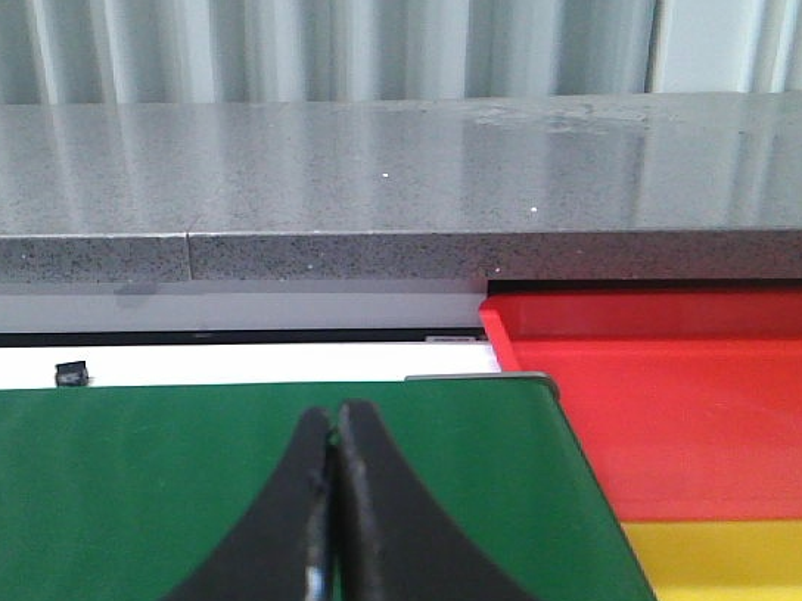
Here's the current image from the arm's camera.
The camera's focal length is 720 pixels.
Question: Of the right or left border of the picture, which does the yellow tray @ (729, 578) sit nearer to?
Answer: Right.

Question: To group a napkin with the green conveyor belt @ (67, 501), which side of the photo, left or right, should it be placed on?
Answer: Left.

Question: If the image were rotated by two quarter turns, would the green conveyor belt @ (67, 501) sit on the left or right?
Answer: Right.

